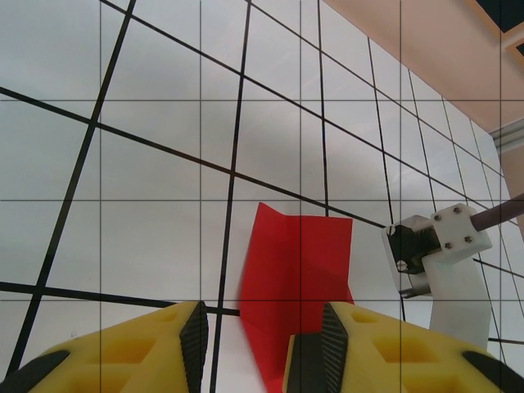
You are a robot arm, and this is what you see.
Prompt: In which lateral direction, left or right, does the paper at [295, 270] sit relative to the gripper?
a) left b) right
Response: b)

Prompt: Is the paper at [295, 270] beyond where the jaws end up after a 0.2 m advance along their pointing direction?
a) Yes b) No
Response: b)

